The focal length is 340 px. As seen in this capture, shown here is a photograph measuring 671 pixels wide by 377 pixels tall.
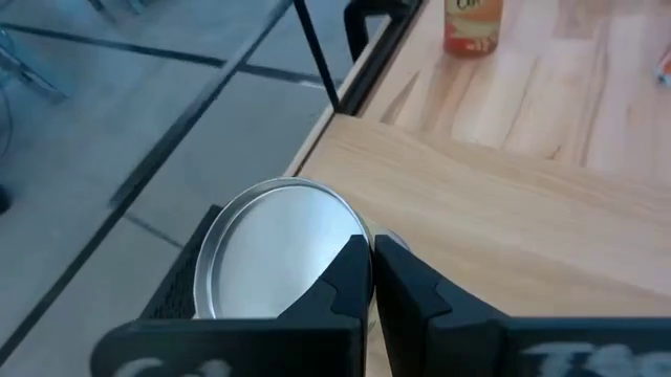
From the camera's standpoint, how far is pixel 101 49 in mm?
2623

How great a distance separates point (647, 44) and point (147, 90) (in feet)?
7.96

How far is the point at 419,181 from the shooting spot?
30.9 centimetres

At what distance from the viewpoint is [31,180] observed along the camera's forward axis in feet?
6.60

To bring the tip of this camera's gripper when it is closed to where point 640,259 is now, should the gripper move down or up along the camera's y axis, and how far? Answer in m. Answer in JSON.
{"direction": "down", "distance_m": 0.028}

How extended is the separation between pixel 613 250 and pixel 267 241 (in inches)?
9.84

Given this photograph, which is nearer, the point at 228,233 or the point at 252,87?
the point at 228,233

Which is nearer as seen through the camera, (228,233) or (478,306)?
(478,306)

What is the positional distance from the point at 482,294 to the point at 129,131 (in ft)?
7.38

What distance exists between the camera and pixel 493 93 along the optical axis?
15.00 inches

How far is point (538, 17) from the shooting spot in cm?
42.3

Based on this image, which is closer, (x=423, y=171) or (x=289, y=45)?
(x=423, y=171)

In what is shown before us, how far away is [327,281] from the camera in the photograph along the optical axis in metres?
0.07

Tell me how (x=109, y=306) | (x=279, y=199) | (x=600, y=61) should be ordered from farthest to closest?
(x=109, y=306), (x=600, y=61), (x=279, y=199)

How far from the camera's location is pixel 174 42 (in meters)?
2.37

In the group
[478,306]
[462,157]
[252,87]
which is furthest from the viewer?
[252,87]

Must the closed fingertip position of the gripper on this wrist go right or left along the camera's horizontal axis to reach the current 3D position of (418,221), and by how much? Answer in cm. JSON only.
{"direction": "right", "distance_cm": 5.8}

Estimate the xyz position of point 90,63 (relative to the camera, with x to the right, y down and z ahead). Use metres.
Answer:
(-1.880, -0.976, 2.546)

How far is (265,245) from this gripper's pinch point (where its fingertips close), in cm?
4.5

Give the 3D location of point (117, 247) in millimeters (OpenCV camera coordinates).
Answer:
(-1027, 260, 1567)

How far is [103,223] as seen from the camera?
1.67 m

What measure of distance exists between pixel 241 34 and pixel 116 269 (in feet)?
5.21

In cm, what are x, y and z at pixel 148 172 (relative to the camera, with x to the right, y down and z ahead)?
(-99.8, -10.3, 177.0)

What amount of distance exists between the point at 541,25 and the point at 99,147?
2306mm

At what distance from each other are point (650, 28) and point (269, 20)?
2.20 meters

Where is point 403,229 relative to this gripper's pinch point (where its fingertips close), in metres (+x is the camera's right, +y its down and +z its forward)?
(0.045, 0.013, 0.181)

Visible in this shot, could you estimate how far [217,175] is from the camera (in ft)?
5.31
